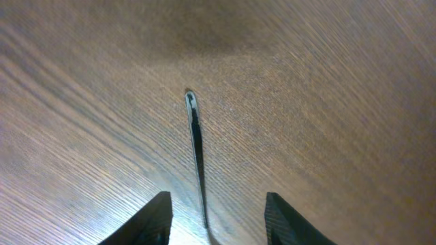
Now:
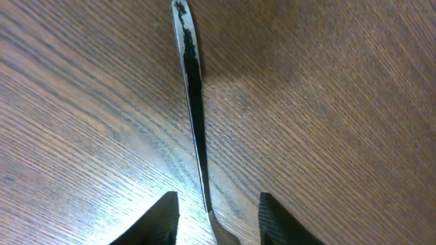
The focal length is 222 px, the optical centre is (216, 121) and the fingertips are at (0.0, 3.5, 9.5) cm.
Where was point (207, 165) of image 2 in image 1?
[205, 193]
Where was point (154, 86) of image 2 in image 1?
[172, 141]
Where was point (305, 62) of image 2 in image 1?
[265, 124]
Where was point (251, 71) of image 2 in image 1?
[232, 130]
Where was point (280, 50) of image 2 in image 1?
[249, 117]
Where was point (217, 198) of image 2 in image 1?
[212, 217]
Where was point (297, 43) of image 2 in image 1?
[259, 113]
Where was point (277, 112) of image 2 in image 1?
[250, 156]
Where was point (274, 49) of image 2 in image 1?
[246, 117]
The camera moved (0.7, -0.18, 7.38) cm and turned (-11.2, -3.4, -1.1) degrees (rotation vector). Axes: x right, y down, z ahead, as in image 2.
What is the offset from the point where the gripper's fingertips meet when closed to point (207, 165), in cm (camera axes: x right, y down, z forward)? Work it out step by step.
Match in image 1: (205, 193)
Lens distortion: small
With the camera's turn undone = (205, 193) rotated by (11.2, 3.4, 1.1) degrees = (217, 147)
Shift in y = 147 - 165 = -18 px
Pixels from centre = 147 - 121 = 26 px
Depth = (focal length * move down - pixels from centre * move ahead) / shift = (222 * (-0.18) - 26 * 7.38) / (-18) = (-39.96 - 191.88) / (-18) = -231.84 / (-18) = 12.9 cm
Right of the camera = (x - centre x) * depth / focal length = (207 - 216) * 12.9 / 222 = -0.5 cm
Down from the camera = (y - centre y) * depth / focal length = (165 - 121) * 12.9 / 222 = 2.6 cm
From the fingertips = (right, down, depth) - fingertips = (-0.5, 2.6, 12.9) - (0.0, 3.5, 9.5) = (-0.5, -0.9, 3.4) cm
Between the fingers? no
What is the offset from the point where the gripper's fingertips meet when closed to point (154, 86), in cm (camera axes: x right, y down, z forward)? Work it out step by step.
Match in image 1: (172, 141)
Lens distortion: small
With the camera's turn undone = (172, 141) rotated by (11.2, 3.4, 1.1) degrees = (186, 97)
Shift in x = 186 - 154 = 32 px
Pixels from centre = 186 - 216 = -30 px
Depth = (focal length * move right - pixels from centre * move ahead) / shift = (222 * 0.7 - (-30) * 7.38) / 32 = (155.4 - (-221.4)) / 32 = 376.8 / 32 = 11.8 cm
Right of the camera = (x - centre x) * depth / focal length = (154 - 216) * 11.8 / 222 = -3.3 cm
Down from the camera = (y - centre y) * depth / focal length = (86 - 121) * 11.8 / 222 = -1.9 cm
From the fingertips = (right, down, depth) - fingertips = (-3.3, -1.9, 11.8) - (0.0, 3.5, 9.5) = (-3.3, -5.4, 2.3) cm
Between the fingers? no
